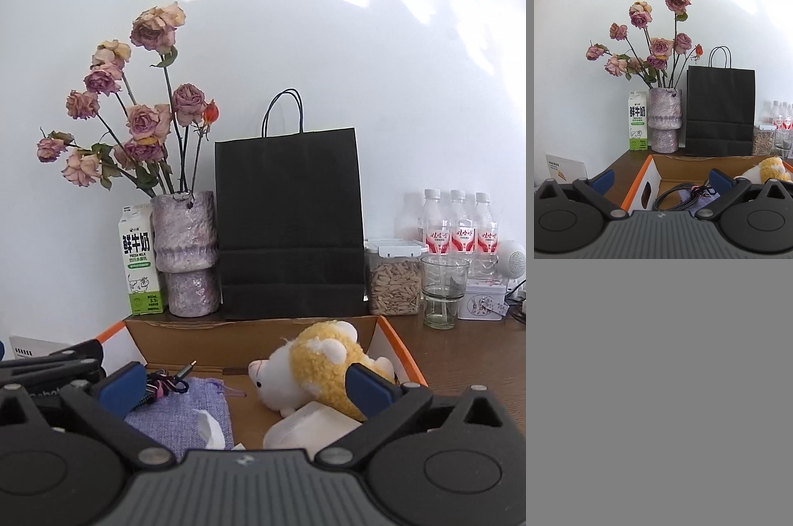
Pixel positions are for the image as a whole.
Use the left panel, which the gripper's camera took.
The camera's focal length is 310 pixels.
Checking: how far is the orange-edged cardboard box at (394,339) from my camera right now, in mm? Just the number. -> 275
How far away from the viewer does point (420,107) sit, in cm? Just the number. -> 52.6
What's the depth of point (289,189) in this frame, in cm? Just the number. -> 51.8
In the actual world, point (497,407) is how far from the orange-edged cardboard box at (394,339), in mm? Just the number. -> 223
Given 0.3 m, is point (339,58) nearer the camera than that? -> no
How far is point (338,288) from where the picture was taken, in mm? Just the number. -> 519
